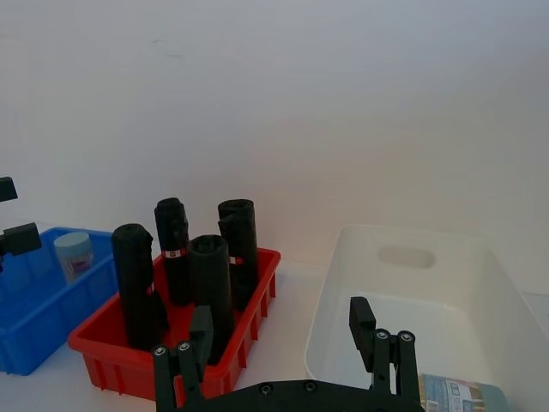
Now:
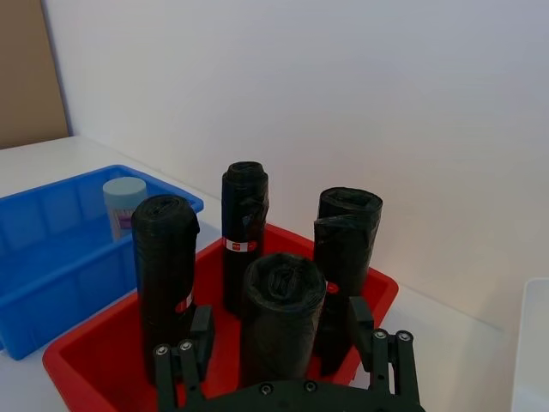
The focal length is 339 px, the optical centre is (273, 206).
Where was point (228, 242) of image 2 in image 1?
[166, 253]
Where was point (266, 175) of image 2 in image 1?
[181, 204]
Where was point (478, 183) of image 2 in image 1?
[311, 182]
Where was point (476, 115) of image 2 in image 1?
[298, 144]
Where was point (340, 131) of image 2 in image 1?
[224, 168]
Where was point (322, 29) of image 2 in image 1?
[197, 106]
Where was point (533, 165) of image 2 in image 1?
[333, 166]
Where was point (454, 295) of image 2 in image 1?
[320, 256]
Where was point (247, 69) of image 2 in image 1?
[149, 137]
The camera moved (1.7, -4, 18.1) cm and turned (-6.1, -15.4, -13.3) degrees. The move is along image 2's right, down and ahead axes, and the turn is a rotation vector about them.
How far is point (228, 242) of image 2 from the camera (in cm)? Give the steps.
Match in image 1: (166, 253)
Lens distortion: small
Corrected for the turn = (166, 253) rotated by (6.1, 15.4, 13.3) degrees = (257, 201)
Disparity in y = 201 - 242 = -41 px
Pixels from centre = 201 - 206 = -5 px
Depth = (focal length * move down - pixels from centre * move ahead) / disparity = (339 * (-4) - (-5) * 18.1) / (-41) = (-1356 - (-90.5)) / (-41) = -1265.5 / (-41) = 30.9 cm
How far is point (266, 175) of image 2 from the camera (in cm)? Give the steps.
Match in image 1: (181, 204)
Lens distortion: small
Corrected for the turn = (181, 204) rotated by (6.1, 15.4, 13.3) degrees = (280, 158)
Disparity in y = 158 - 175 = -17 px
Pixels from centre = 158 - 206 = -48 px
Depth = (focal length * move down - pixels from centre * move ahead) / disparity = (339 * (-4) - (-48) * 18.1) / (-17) = (-1356 - (-868.8)) / (-17) = -487.2 / (-17) = 28.7 cm
